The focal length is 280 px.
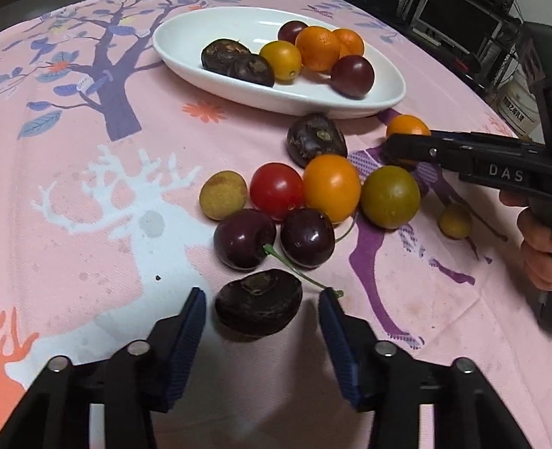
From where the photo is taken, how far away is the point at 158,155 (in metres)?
0.162

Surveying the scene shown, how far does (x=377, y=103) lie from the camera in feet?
0.608

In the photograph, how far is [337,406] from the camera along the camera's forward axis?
10.8 cm

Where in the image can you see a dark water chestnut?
[258, 302]

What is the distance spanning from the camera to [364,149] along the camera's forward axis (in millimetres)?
208

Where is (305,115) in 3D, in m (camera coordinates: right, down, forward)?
(0.021, -0.073, 0.180)

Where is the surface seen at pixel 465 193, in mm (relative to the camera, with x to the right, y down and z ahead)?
(176, -28, 216)

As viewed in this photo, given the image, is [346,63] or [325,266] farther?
[346,63]

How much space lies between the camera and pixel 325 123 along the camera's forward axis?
18.0 centimetres

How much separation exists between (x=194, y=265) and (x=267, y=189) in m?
0.052

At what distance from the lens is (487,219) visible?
205 millimetres

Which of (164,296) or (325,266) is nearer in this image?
(164,296)

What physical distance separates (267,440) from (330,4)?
740mm

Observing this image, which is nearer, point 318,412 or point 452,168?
point 318,412

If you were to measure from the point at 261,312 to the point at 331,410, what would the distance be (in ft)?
0.199

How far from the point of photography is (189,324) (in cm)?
9.2

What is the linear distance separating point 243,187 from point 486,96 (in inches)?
43.71

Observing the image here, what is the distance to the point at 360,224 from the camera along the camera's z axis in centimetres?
16.9
